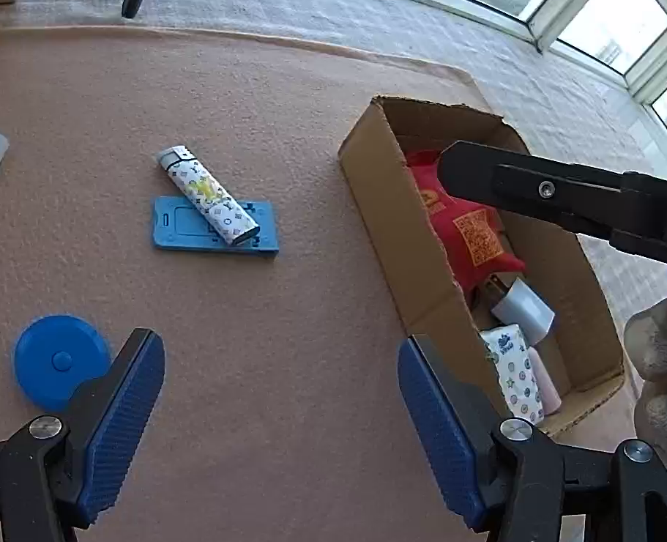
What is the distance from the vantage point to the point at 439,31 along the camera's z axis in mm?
607

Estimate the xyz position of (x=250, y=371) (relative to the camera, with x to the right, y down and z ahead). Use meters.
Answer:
(-0.045, 0.056, 0.243)

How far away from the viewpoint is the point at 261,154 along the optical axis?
31.9cm

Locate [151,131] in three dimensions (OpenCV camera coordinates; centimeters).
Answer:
(-12.5, -9.5, 28.3)

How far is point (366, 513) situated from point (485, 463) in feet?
0.625

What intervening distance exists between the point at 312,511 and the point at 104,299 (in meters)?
0.161

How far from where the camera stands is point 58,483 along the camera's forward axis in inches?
2.43

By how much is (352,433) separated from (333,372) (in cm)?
3.9

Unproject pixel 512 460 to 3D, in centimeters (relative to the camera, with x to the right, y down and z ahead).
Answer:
(3.4, 3.6, 7.4)

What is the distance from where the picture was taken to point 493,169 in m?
0.136

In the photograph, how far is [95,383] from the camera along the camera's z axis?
8.9 centimetres

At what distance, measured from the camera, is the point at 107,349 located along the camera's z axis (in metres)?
0.200

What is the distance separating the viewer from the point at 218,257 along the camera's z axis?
0.871 feet

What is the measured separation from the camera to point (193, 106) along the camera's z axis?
311mm

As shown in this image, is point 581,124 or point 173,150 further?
point 581,124

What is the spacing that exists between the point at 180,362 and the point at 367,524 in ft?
0.462

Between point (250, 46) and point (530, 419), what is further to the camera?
point (250, 46)

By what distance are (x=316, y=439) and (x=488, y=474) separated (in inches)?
7.20

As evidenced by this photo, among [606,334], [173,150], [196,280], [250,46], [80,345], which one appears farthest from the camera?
[250,46]

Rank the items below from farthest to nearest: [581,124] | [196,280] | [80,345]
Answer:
1. [581,124]
2. [196,280]
3. [80,345]

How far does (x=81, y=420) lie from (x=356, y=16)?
0.561 metres

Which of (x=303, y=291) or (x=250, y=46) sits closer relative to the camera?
(x=303, y=291)

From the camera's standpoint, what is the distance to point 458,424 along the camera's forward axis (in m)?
0.085
